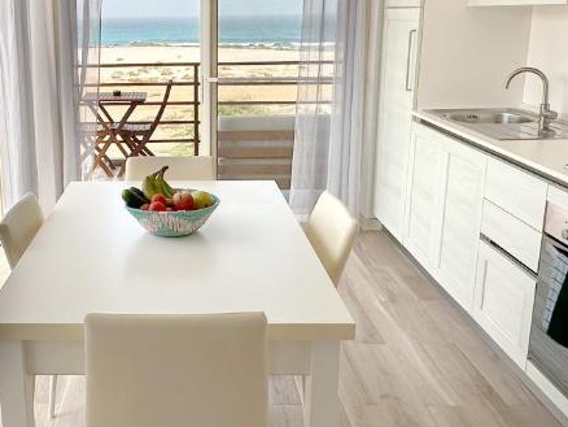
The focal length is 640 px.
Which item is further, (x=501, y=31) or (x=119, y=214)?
(x=501, y=31)

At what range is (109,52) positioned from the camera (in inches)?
173

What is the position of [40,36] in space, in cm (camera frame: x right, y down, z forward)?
(-149, -108, 367)

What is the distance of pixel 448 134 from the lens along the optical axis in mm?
3303

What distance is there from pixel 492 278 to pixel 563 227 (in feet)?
1.83

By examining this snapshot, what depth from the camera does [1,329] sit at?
4.16 feet

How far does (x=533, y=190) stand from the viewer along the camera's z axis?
2514 mm

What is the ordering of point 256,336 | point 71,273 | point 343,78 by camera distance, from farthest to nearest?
1. point 343,78
2. point 71,273
3. point 256,336

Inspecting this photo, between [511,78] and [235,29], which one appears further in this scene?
[235,29]

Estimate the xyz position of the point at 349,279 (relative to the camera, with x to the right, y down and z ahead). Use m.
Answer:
(0.32, 0.35, 3.66)

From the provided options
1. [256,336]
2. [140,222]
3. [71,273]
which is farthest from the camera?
[140,222]

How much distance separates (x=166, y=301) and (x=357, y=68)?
2.91m

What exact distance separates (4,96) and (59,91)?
46cm

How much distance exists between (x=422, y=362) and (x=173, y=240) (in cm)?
143

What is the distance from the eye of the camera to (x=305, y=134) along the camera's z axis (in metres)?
4.14

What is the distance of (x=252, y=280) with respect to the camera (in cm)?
160

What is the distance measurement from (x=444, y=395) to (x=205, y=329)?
1.64 m

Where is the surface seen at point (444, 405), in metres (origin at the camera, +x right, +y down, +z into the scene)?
(0.56, 0.69, 2.57)

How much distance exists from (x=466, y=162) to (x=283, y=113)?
1590 mm

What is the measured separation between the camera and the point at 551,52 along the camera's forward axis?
359cm

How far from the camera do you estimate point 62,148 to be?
3.87m

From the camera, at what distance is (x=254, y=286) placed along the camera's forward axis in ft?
5.17
